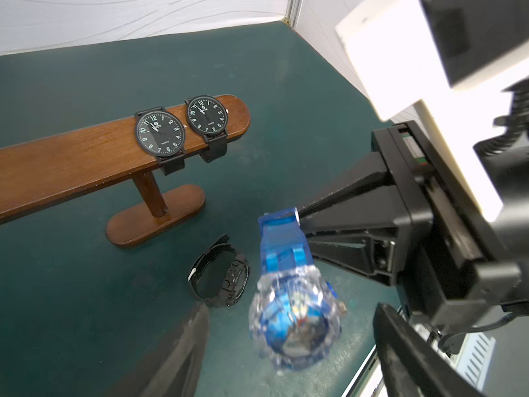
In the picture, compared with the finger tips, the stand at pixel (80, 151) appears higher.
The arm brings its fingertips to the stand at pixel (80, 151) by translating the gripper 6.6 inches left, 1.4 inches up and 4.3 inches forward.
